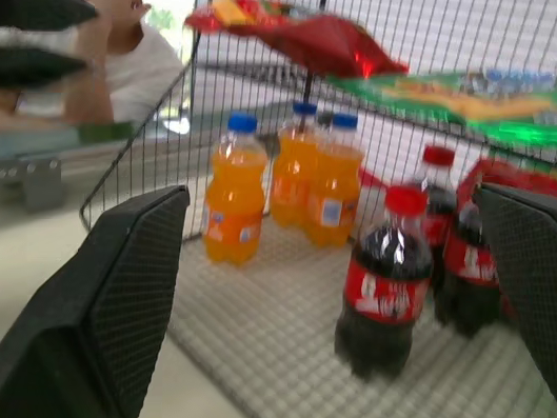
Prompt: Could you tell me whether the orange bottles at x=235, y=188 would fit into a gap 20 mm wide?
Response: No.

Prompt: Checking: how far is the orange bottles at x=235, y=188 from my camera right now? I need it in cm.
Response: 42 cm.

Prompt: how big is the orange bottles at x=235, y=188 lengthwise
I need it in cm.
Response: 15 cm.

